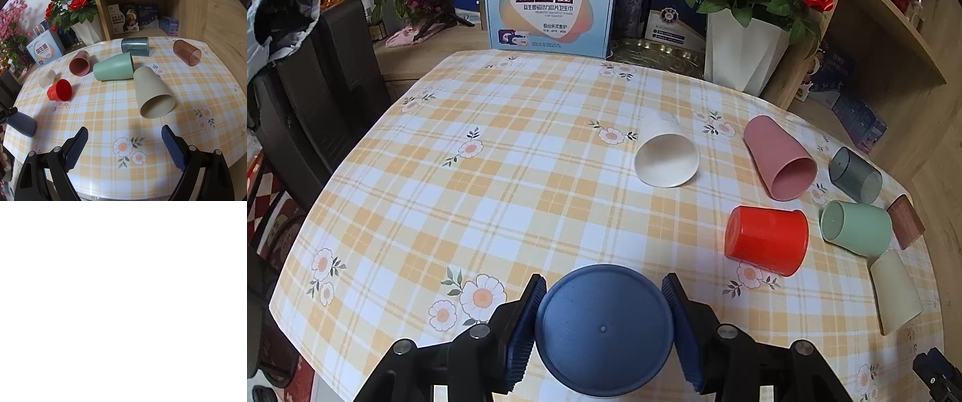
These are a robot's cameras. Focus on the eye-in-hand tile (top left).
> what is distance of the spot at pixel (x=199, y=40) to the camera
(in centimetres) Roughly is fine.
39
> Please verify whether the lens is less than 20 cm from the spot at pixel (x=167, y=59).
no
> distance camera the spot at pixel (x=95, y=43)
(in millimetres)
468
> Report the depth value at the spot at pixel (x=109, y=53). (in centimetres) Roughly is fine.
39
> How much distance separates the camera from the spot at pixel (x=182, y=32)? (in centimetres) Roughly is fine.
42
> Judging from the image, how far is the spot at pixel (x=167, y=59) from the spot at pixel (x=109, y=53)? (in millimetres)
226
